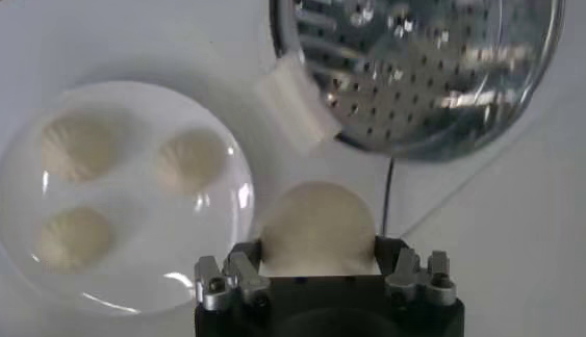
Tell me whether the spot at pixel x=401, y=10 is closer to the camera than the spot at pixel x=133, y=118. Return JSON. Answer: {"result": true}
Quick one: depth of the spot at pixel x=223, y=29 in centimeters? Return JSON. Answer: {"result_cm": 47.5}
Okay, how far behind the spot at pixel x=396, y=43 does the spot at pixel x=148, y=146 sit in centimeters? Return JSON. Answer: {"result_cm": 8.7}
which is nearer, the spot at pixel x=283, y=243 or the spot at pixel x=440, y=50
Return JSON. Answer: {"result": "spot at pixel x=283, y=243"}
